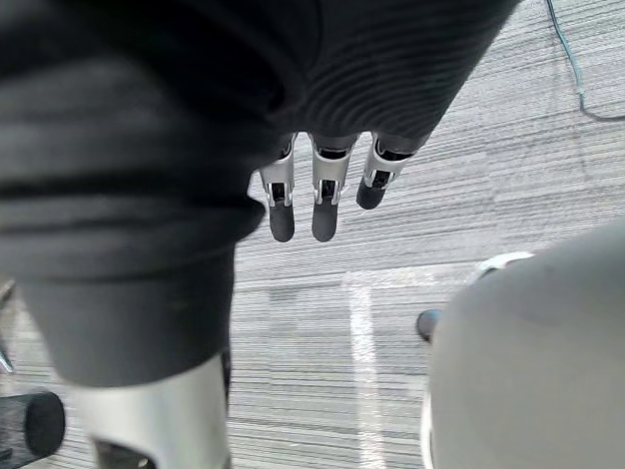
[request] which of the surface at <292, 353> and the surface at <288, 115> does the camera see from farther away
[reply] Probably the surface at <292, 353>.
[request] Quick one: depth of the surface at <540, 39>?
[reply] 20.9 in, roughly.
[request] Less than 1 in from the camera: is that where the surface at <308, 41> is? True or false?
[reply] false
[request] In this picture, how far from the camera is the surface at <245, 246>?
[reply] Roughly 27.0 in.
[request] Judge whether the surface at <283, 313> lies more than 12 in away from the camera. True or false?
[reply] true
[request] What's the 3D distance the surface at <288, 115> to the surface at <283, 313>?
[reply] Somewhere around 22.9 in.
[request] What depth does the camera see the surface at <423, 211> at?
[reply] 21.4 in or so.
